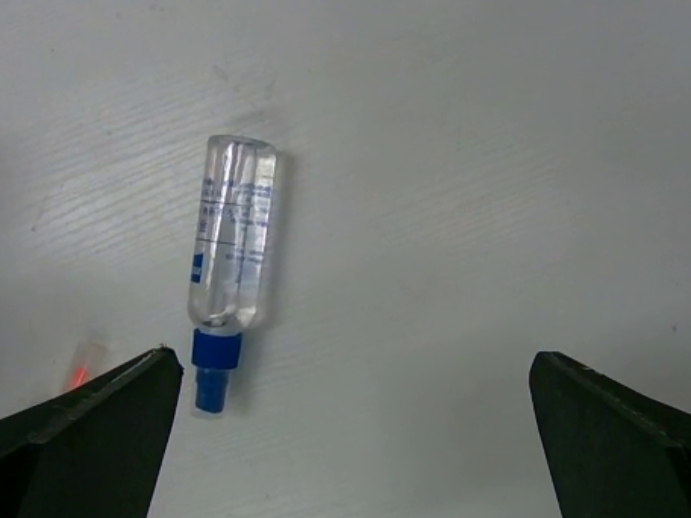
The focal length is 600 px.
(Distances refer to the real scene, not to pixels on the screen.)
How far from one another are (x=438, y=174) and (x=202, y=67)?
0.127 meters

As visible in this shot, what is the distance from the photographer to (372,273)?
0.943 feet

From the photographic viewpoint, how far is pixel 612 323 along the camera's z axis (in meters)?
0.275

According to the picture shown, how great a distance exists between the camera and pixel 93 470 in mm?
103

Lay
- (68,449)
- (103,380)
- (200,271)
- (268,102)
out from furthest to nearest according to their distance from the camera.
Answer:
(268,102) > (200,271) > (103,380) > (68,449)

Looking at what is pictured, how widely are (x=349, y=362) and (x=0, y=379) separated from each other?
183mm

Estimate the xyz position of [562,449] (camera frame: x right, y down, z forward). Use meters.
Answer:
(0.045, 0.040, 0.122)

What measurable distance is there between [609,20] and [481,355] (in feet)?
0.545

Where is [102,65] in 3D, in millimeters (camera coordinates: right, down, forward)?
(-122, -97, 302)

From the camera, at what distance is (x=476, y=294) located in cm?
28.2

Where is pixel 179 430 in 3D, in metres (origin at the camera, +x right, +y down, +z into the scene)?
(-0.084, 0.087, 0.298)

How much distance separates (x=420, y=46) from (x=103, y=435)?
0.236 metres

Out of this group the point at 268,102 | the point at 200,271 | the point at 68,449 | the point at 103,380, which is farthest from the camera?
the point at 268,102

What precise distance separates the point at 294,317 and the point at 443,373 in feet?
0.251

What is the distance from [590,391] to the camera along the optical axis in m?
0.109

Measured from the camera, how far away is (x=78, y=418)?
0.099 m

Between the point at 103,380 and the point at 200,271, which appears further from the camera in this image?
the point at 200,271

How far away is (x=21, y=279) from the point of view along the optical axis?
1.007 ft

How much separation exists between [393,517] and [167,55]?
25.3 cm

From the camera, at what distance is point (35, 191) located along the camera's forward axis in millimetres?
306

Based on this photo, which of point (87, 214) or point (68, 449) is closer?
point (68, 449)

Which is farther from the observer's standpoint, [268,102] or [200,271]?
[268,102]

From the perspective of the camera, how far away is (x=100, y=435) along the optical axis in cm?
10.7
